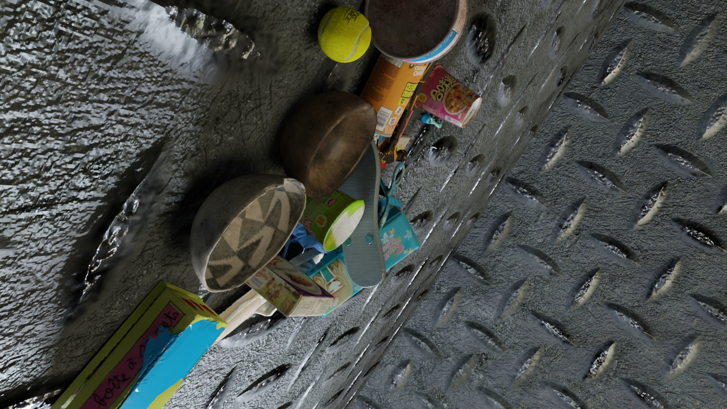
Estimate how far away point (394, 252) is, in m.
0.94
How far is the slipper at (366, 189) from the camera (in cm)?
89.0
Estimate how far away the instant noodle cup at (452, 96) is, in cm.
104.6
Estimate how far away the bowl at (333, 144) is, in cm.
75.7
